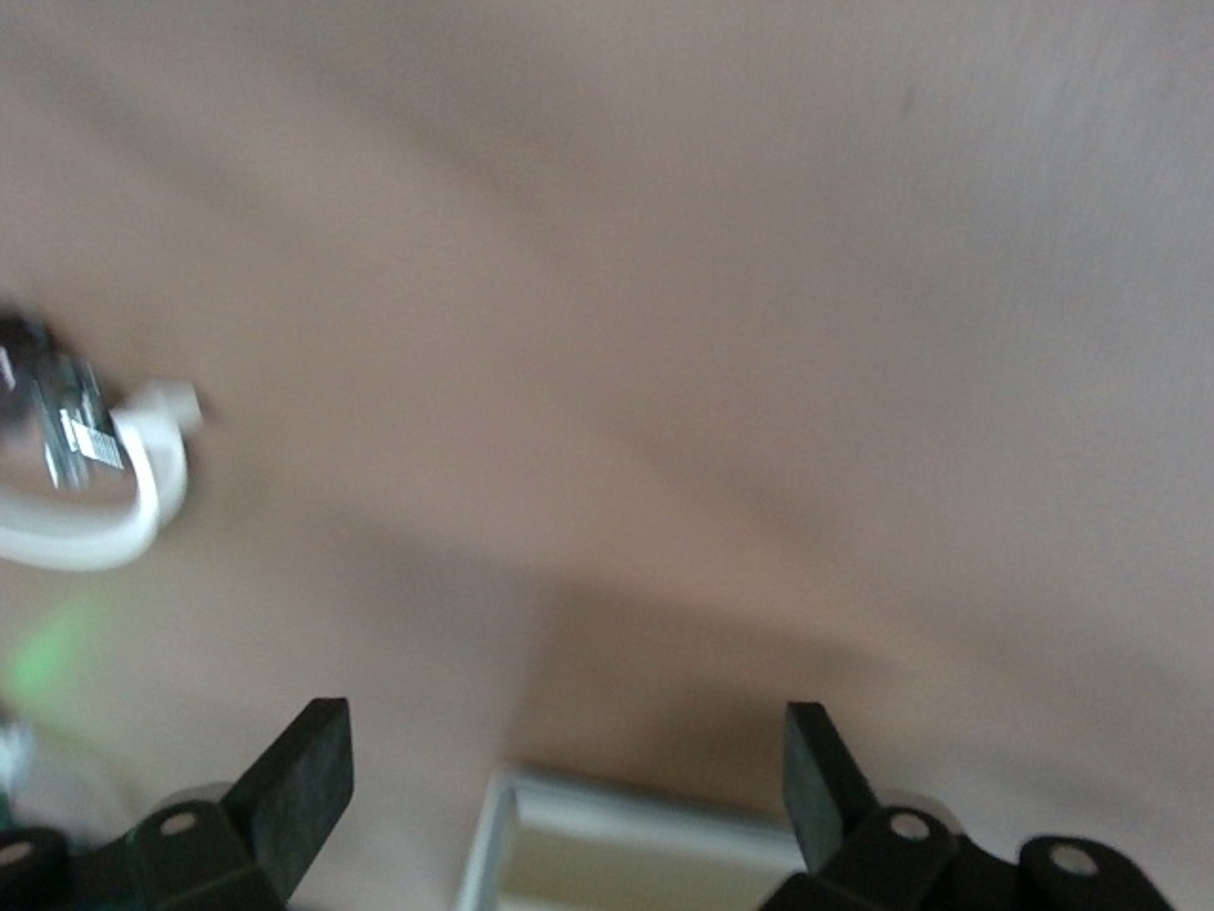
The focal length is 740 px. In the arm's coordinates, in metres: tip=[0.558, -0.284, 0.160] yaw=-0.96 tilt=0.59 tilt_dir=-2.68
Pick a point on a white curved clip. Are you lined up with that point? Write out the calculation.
White curved clip: pixel (52, 536)
Spot straight below the gripper: (623, 363)
Gap right in the image ~ -0.300 m
Gap up in the image ~ -0.110 m
Image right, in the arm's axes = (cos(yaw), sin(yaw)) = (cos(-0.96), sin(-0.96)) = (0.574, -0.819)
Image up, in the arm's axes = (-sin(yaw), cos(yaw)) = (0.819, 0.574)
Move = gap right * image right + gap up * image up = -0.300 * (0.574, -0.819) + (-0.110) * (0.819, 0.574) = (-0.262, 0.183) m
Target = tip + move = (0.558, -0.284) + (-0.262, 0.183) = (0.296, -0.101) m
Distance to move = sqrt((-0.262)**2 + 0.183**2) = 0.320 m
Lined up (within 0.02 m)? 0.320 >= 0.02, so no
